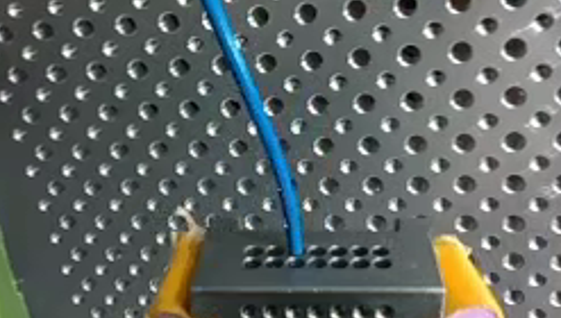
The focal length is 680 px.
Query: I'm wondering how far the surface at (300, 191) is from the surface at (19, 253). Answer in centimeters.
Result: It comes to 16.8 cm.
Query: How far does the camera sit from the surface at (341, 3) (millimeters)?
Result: Its depth is about 272 mm.
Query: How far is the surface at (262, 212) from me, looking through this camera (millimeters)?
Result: Somewhere near 329 mm.
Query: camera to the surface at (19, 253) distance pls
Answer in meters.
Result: Close to 0.380 m.
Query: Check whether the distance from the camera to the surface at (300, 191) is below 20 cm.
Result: No
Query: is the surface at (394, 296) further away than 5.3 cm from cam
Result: Yes
